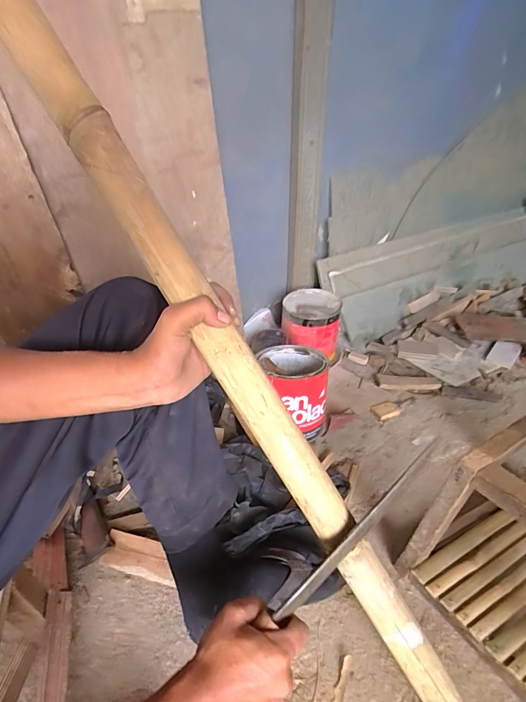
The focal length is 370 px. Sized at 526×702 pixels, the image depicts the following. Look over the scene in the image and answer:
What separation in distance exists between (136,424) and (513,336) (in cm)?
105.8

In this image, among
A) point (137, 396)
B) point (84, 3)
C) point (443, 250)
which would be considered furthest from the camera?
point (443, 250)

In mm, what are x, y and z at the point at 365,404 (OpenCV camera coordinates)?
(234, 133, 901)

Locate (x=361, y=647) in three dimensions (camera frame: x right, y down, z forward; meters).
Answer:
(0.133, 0.411, 0.489)

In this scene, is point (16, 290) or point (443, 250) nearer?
point (16, 290)

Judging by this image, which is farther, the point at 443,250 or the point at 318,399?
the point at 443,250

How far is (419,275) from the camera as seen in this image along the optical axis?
1219 mm

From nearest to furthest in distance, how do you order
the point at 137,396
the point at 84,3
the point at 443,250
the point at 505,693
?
the point at 137,396
the point at 505,693
the point at 84,3
the point at 443,250

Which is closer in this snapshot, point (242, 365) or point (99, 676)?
point (242, 365)

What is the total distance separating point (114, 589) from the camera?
0.57m

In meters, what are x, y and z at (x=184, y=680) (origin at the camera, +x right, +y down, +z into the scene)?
(-0.068, 0.286, 0.286)

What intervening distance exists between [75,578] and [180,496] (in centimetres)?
35.9

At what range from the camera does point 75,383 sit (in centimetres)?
32.5

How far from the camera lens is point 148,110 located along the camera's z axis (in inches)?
29.40

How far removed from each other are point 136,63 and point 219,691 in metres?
0.93

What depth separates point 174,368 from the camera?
33.1cm

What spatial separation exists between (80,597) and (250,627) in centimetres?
39.8

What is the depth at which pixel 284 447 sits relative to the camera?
14.22 inches

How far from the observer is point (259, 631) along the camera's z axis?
0.33m

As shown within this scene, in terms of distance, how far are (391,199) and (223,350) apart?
1.01 metres

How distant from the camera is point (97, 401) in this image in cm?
33.2

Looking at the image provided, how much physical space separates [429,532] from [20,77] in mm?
923

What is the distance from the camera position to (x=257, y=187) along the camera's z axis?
104.2 cm
